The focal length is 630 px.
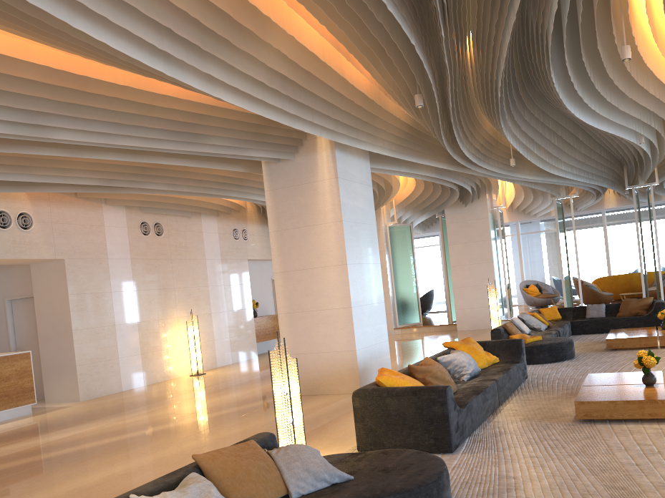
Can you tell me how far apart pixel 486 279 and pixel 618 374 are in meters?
10.9

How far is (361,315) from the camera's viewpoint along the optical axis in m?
9.34

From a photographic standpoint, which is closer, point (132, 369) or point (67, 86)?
point (67, 86)

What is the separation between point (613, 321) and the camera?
1307 cm

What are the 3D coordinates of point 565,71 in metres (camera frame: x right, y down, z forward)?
(2.99, -2.27, 8.20)

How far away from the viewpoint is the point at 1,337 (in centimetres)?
1276

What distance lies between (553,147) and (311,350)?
6402mm

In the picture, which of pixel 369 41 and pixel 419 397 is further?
pixel 369 41

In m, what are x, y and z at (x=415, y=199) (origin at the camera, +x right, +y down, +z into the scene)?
(2.43, -1.44, 18.60)

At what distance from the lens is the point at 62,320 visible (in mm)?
11714

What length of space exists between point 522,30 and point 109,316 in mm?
8965

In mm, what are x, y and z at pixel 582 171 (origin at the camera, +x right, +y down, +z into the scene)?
(5825, -1808, 14725)

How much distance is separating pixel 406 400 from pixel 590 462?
5.10 ft

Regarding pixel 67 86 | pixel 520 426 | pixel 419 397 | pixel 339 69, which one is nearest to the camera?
pixel 419 397

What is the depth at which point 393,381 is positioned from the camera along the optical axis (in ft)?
19.0

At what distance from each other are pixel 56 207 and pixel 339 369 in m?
6.18

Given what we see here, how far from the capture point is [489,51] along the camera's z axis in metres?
6.59

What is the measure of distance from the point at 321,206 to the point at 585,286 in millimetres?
12293

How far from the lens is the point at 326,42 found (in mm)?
6973

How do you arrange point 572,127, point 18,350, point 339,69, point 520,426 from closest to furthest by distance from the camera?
point 520,426, point 339,69, point 572,127, point 18,350

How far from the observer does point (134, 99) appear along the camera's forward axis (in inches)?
287

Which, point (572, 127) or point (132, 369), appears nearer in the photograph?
point (572, 127)

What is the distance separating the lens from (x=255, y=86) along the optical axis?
6744 millimetres
